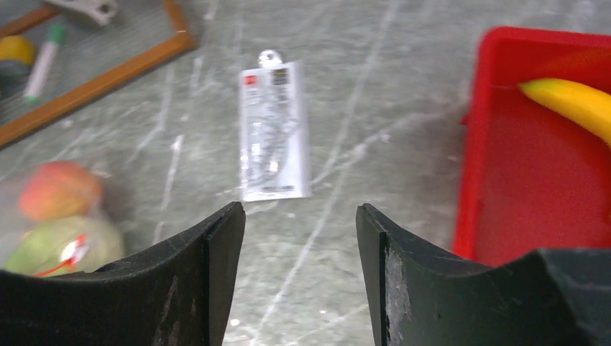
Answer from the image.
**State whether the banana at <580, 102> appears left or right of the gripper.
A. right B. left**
A

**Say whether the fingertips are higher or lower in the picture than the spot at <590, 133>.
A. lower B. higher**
A

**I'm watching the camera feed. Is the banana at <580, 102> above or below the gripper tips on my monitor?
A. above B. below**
A

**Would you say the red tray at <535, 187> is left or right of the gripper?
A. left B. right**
B

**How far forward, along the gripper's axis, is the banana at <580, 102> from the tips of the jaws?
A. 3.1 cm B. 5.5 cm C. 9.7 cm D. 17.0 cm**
D

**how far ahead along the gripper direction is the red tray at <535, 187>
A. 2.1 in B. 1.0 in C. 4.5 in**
C

